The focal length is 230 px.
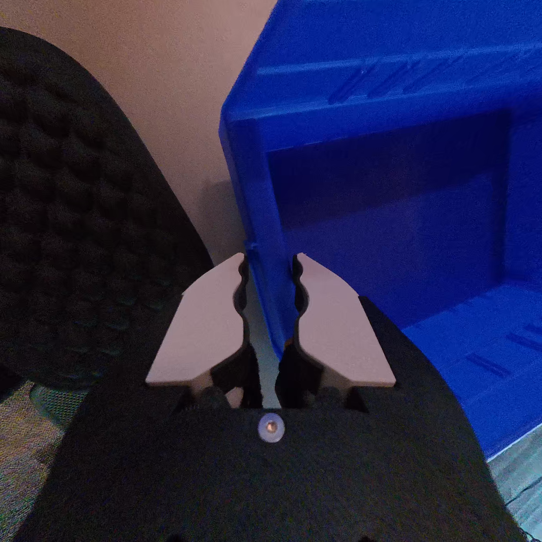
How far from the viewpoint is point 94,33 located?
121mm

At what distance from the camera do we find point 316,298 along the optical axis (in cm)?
9.3

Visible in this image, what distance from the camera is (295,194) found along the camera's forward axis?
169mm

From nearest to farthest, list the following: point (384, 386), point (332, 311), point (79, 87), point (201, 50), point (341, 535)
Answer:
point (341, 535)
point (384, 386)
point (332, 311)
point (79, 87)
point (201, 50)

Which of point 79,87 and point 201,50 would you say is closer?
point 79,87

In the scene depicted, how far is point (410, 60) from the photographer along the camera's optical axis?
0.101 m

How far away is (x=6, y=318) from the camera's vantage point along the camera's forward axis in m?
0.118

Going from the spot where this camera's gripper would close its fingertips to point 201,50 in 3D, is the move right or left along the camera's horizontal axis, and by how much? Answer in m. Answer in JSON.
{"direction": "left", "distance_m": 0.040}

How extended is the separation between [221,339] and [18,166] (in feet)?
0.426

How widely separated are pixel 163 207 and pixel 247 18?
129mm

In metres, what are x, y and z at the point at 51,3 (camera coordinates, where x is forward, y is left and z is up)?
(0.114, 0.110, 0.134)

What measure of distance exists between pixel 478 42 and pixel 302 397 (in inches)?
8.05

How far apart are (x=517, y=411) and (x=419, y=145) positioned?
0.204 m

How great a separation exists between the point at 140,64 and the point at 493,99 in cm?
25.3

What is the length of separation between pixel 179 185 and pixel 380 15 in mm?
123

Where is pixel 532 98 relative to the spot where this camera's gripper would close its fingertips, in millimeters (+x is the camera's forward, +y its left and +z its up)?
(49, -224, 139)

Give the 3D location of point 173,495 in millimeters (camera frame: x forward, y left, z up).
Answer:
(41, 17, -40)

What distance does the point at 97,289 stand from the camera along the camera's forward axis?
128 mm

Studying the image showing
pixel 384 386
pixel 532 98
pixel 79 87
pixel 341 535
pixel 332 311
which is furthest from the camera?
pixel 532 98

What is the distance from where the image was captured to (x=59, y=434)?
0.816 meters

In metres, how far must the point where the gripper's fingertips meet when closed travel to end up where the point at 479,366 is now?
0.187

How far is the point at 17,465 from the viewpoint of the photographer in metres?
0.799

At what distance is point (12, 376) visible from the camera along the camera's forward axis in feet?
0.877

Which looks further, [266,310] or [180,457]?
[266,310]

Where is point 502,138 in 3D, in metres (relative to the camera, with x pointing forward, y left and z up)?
(0.218, -0.222, 0.127)

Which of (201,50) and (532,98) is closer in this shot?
(201,50)

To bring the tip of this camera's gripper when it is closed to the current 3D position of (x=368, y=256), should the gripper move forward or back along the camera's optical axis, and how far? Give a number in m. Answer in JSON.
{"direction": "forward", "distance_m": 0.056}
